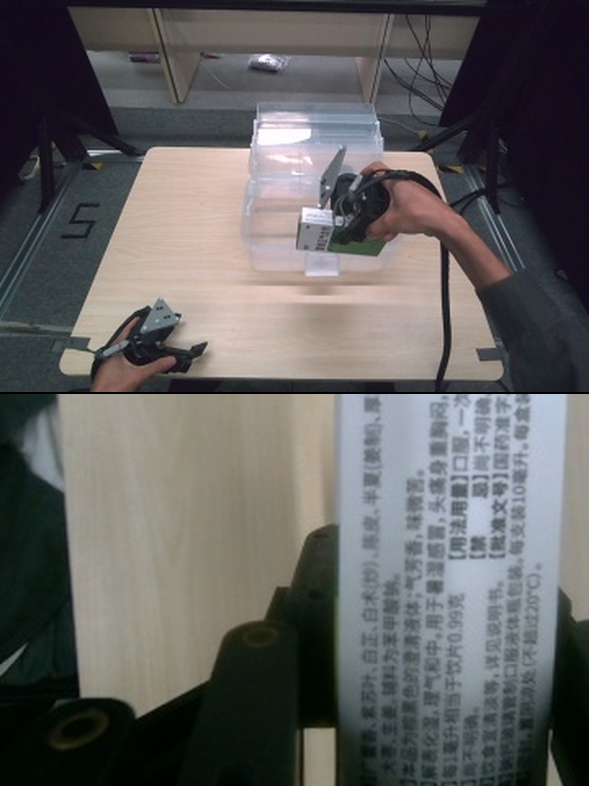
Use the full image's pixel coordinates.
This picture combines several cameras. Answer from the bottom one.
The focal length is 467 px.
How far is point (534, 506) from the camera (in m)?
0.07
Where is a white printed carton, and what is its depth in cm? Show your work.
Location: (452, 506)
Opposite edges: (340, 527), (560, 529)
Size in pixels = sqrt((560 - 340)^2 + (529 - 527)^2) = 220 px
Real size ≈ 3.1 cm
Distance = focal length * real size / size in pixels = 467 * 3.1 / 220 = 6.6 cm
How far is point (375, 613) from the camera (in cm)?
6.7
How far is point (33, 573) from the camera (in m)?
0.36
